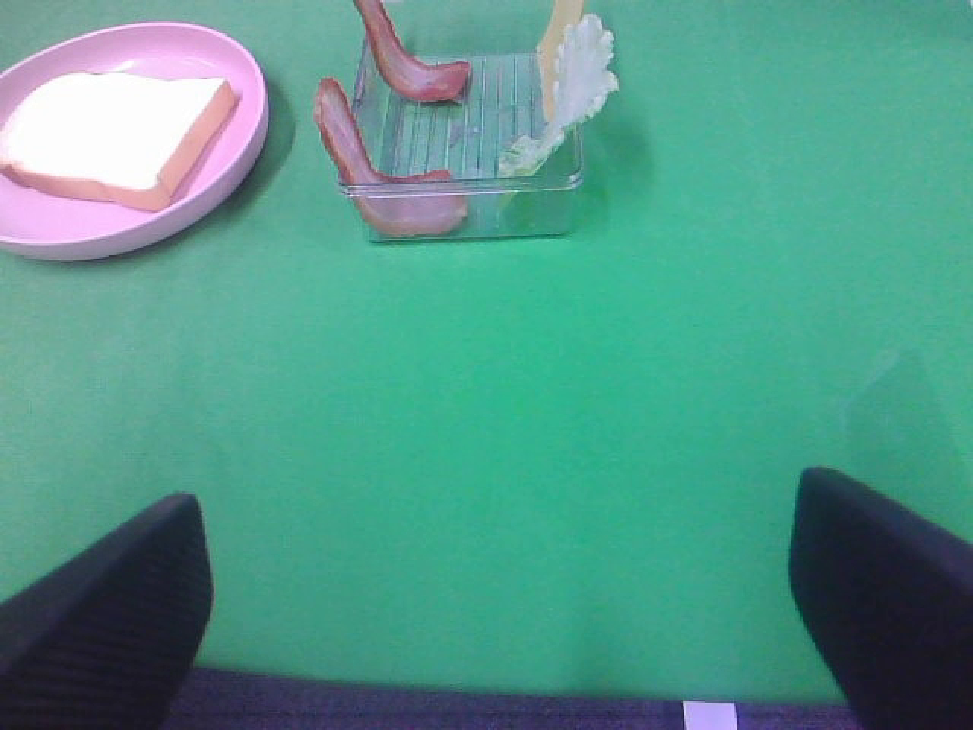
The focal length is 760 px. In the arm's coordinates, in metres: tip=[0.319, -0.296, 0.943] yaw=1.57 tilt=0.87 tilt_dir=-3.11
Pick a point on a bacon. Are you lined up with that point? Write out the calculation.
Bacon: at (420, 82)
Where the gripper would land, going straight down: (494, 672)
Error right in the image ≈ -0.044 m
Error up in the image ≈ 0.364 m
Image right, in the arm's axes = (cos(yaw), sin(yaw)) = (cos(1.57), sin(1.57)) = (0.001, 1.000)
Image up, in the arm's axes = (-sin(yaw), cos(yaw)) = (-1.000, 0.001)
Move = error right * image right + error up * image up = -0.044 * (0.001, 1.000) + 0.364 * (-1.000, 0.001) = (-0.364, -0.044) m
Goal = tip + move = (0.319, -0.296) + (-0.364, -0.044) = (-0.045, -0.340) m
Length of the move = sqrt((-0.364)^2 + (-0.044)^2) = 0.367 m
Lined up (within 0.02 m)? 0.367 >= 0.02, so no
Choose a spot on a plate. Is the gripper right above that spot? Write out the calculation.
Plate: at (41, 227)
Where the gripper would land, going straight down: (494, 672)
Error right in the image ≈ -0.268 m
Error up in the image ≈ 0.253 m
Image right, in the arm's axes = (cos(yaw), sin(yaw)) = (cos(1.57), sin(1.57)) = (0.001, 1.000)
Image up, in the arm's axes = (-sin(yaw), cos(yaw)) = (-1.000, 0.001)
Move = error right * image right + error up * image up = -0.268 * (0.001, 1.000) + 0.253 * (-1.000, 0.001) = (-0.253, -0.268) m
Goal = tip + move = (0.319, -0.296) + (-0.253, -0.268) = (0.066, -0.564) m
Length of the move = sqrt((-0.253)^2 + (-0.268)^2) = 0.369 m
Lined up (within 0.02 m)? 0.369 >= 0.02, so no
